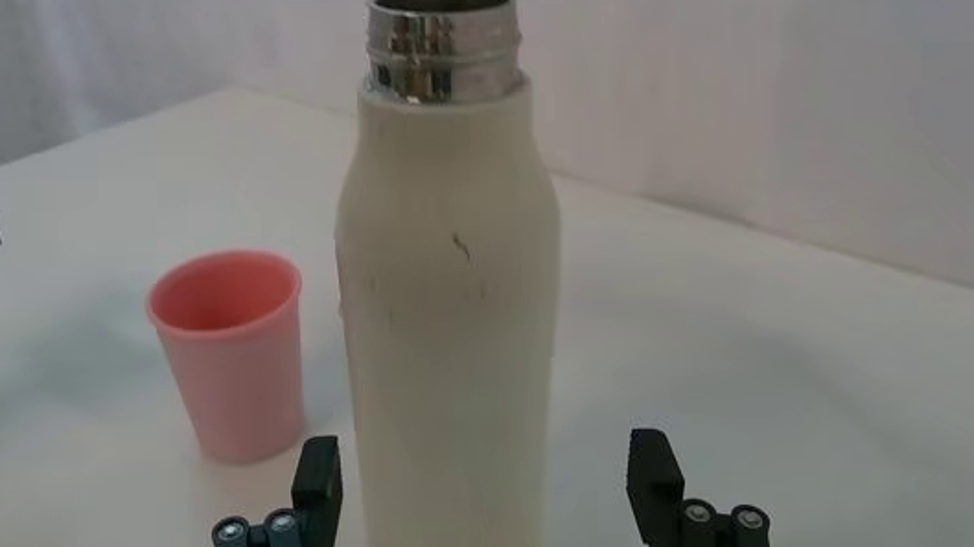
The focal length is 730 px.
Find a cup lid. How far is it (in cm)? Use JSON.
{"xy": [229, 358], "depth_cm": 30.2}
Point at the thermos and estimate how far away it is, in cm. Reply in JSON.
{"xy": [446, 323], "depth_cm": 20.0}
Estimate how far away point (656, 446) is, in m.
0.160
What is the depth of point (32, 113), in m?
1.025
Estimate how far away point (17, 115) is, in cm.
100.9
